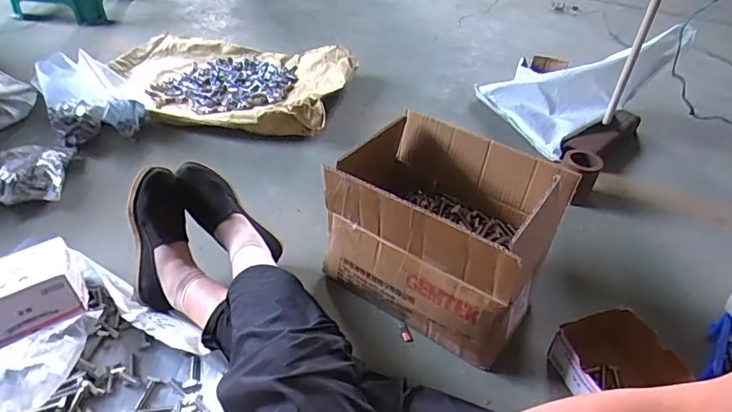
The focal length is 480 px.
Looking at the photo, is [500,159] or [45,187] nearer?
[500,159]

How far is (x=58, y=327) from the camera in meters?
0.711

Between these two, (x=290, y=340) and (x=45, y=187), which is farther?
(x=45, y=187)

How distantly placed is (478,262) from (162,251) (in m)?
0.512

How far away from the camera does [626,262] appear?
101.8 centimetres

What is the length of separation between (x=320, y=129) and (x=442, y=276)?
26.93 inches

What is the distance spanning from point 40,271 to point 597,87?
139.9 centimetres

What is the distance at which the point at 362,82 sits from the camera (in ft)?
5.041

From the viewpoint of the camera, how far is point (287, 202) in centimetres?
107.7

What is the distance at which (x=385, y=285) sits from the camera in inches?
32.15

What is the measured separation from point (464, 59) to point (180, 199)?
4.209ft

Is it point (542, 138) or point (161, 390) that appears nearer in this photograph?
point (161, 390)

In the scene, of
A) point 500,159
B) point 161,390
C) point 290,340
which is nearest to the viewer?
point 290,340

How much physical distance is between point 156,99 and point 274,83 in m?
0.356

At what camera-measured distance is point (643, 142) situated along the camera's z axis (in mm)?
1407

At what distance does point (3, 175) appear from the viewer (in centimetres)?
103.3

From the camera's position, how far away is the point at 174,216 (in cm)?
83.5

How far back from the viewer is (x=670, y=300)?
96.7 cm

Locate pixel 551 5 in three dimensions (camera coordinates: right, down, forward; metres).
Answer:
(0.896, -0.969, 2.309)

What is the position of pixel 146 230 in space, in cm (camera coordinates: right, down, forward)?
(-36.8, 4.1, 80.3)

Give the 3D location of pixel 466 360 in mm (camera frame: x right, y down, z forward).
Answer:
(168, 257, 795)

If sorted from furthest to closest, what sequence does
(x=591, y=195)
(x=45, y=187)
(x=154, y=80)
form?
(x=154, y=80) → (x=591, y=195) → (x=45, y=187)

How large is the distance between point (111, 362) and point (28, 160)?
58.0cm
